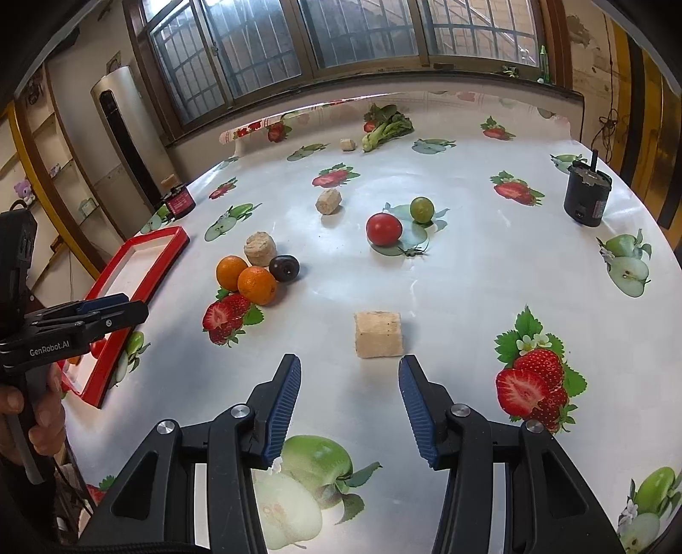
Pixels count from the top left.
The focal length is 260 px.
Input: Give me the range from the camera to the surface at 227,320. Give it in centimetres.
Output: 22.9 centimetres or so.
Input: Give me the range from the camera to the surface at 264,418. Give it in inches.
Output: It's roughly 2.9 inches from the lens.
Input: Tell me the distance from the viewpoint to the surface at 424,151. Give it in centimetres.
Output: Estimated at 38.6 centimetres.
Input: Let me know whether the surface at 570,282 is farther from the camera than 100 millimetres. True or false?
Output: true
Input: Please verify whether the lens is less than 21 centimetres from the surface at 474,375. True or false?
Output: true
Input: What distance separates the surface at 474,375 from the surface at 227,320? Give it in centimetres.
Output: Around 21.2 centimetres.
